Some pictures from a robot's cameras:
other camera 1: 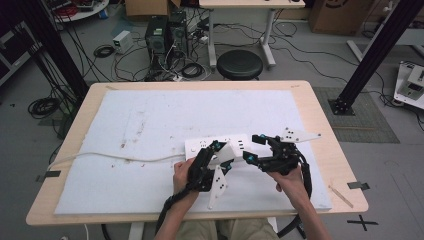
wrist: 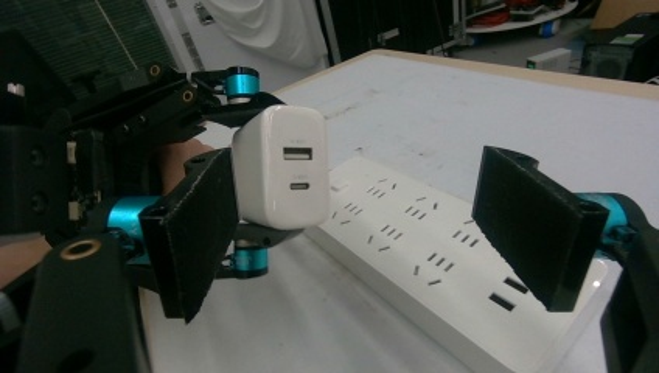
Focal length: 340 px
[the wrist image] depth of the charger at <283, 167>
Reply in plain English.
In camera coordinates, the charger at <283, 167> has a depth of 5.0 in.
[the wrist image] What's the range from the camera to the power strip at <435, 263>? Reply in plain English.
The power strip at <435, 263> has a depth from the camera of 8.2 in.
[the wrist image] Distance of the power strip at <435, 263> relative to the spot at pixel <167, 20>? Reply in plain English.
A straight line from the spot at pixel <167, 20> to the power strip at <435, 263> would be 72.9 in long.
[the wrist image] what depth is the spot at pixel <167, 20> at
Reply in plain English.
Along the camera's viewing axis, the spot at pixel <167, 20> is 63.8 in out.
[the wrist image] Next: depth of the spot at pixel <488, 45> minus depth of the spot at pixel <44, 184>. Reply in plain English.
Along the optical axis, the spot at pixel <488, 45> is offset behind the spot at pixel <44, 184> by 95.1 in.
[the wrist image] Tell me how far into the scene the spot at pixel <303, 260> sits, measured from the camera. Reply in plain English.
The spot at pixel <303, 260> is at a depth of 10.9 in.
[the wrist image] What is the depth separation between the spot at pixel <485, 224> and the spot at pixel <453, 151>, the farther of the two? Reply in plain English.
The front-to-back separation from the spot at pixel <485, 224> back to the spot at pixel <453, 151> is 9.7 in.
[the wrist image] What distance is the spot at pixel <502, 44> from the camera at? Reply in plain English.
The spot at pixel <502, 44> lies at roughly 98.8 in from the camera.
